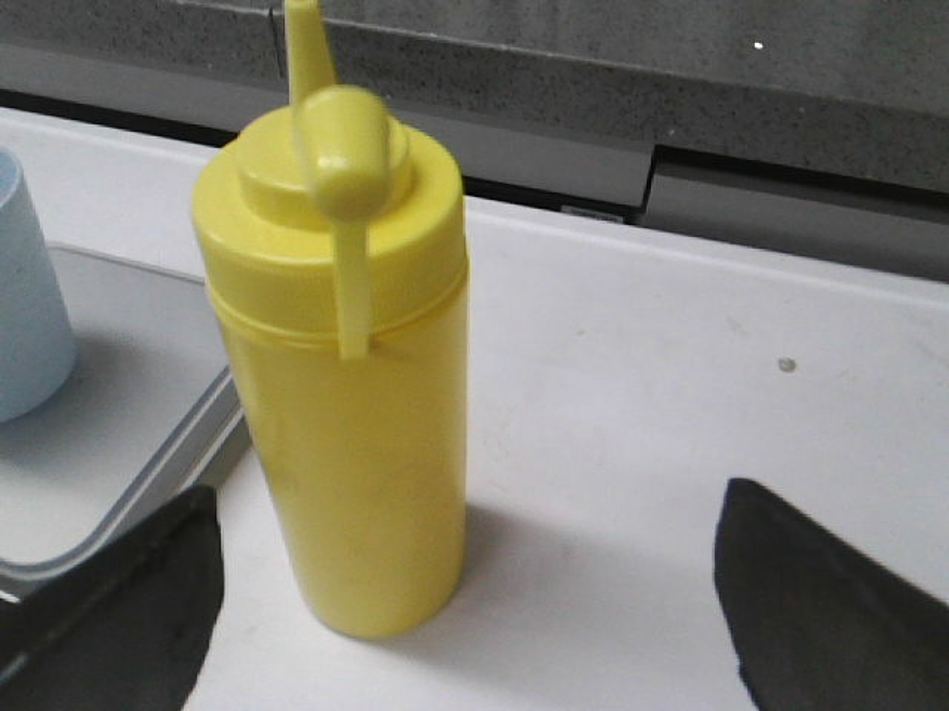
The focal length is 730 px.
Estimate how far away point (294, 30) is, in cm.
13.8
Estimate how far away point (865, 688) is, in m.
0.077
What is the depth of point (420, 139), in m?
0.173
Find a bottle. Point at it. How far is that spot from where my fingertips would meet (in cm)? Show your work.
Where the fingertips would meet: at (488, 538), depth ≈ 11.7 cm
Bottle: at (331, 211), depth ≈ 7.8 cm
Forward = object depth − fingertip depth = 7.8 − 11.7 = -3.9 cm
Right of the fingertips ≈ -1.8 cm
Down from the fingertips ≈ -4.5 cm
Straight-line distance = √(forward² + right² + down²) = √((-3.9)² + (-1.8)² + (-4.5)²) = 6.2 cm
